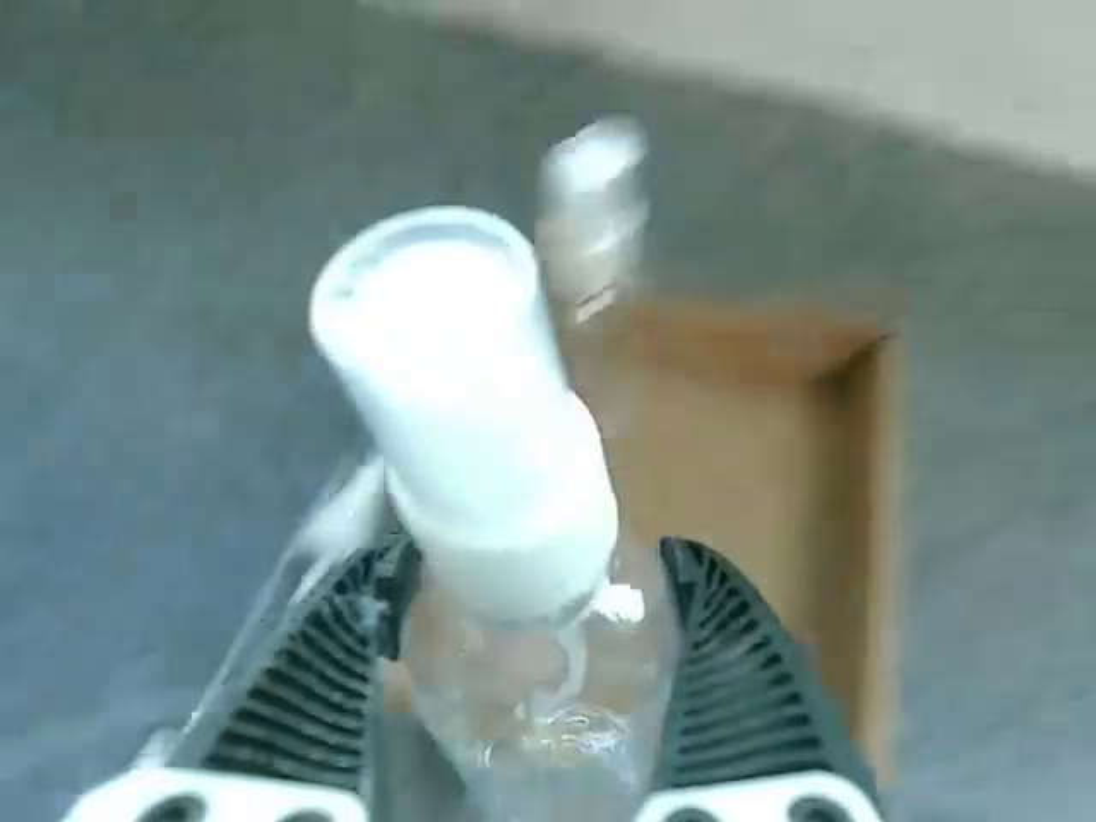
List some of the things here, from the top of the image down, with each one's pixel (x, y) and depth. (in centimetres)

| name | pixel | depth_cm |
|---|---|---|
| clear plastic bottle | [595, 206] | 19.7 |
| cardboard box | [768, 440] | 30.7 |

